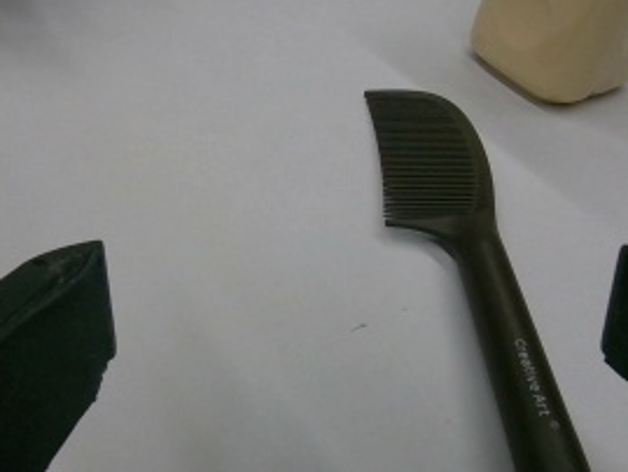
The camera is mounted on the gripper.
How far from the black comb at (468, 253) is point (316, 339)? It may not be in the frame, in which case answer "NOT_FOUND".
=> 66 millimeters.
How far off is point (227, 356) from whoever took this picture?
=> 170 millimeters.
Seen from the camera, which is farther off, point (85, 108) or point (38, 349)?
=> Point (85, 108).
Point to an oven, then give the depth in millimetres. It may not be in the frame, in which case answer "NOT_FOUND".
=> NOT_FOUND
